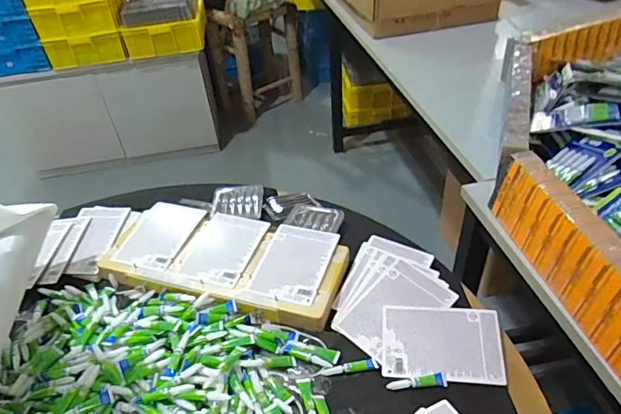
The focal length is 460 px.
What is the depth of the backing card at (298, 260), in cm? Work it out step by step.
Edges: (309, 228), (278, 300)
True size ≈ 13.5 cm
Apparent size = √((309 - 278)² + (300 - 228)²) = 78 px
Depth = focal length · true size / apparent size = 460 · 13.5 / 78 = 79.6 cm
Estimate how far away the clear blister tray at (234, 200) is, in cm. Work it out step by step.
Edges: (211, 202), (262, 202)
True size ≈ 10.6 cm
Apparent size = 262 - 211 = 51 px
Depth = focal length · true size / apparent size = 460 · 10.6 / 51 = 95.6 cm
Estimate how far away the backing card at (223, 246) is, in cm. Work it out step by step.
Edges: (239, 217), (201, 282)
True size ≈ 13.7 cm
Apparent size = √((239 - 201)² + (282 - 217)²) = 75 px
Depth = focal length · true size / apparent size = 460 · 13.7 / 75 = 84.0 cm
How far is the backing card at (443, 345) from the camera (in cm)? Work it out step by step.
Edges: (382, 341), (502, 348)
True size ≈ 17.9 cm
Apparent size = √((502 - 382)² + (348 - 341)²) = 120 px
Depth = focal length · true size / apparent size = 460 · 17.9 / 120 = 68.6 cm
